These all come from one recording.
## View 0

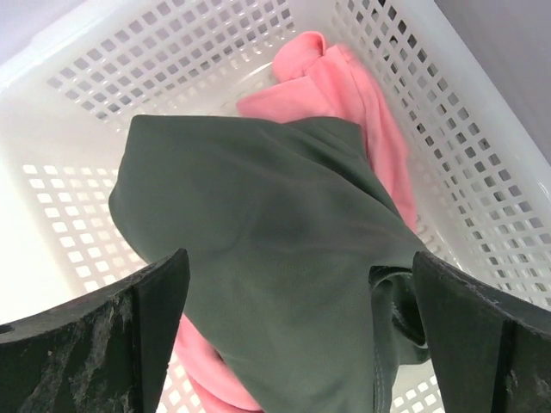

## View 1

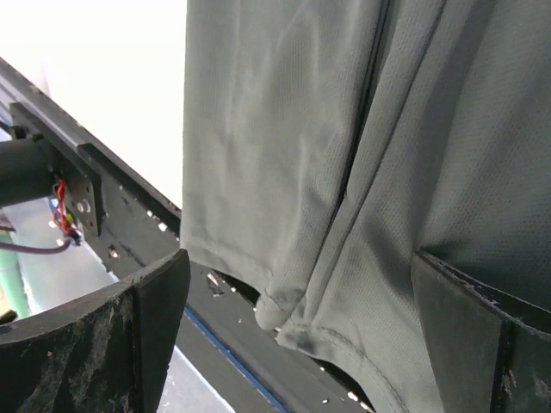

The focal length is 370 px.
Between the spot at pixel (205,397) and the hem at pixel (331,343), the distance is 199 millimeters.
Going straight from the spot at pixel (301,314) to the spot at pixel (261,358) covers 78 millimeters.
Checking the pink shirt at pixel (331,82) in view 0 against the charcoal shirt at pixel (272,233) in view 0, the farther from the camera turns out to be the pink shirt.
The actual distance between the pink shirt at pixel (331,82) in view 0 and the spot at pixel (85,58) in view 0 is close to 155 millimeters.
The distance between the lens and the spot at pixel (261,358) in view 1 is 253 millimeters.
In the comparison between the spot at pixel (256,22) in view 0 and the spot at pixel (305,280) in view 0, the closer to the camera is the spot at pixel (305,280) in view 0.
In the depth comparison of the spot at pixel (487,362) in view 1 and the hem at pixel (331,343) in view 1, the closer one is the spot at pixel (487,362) in view 1.
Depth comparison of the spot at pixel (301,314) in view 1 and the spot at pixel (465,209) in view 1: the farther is the spot at pixel (301,314) in view 1.
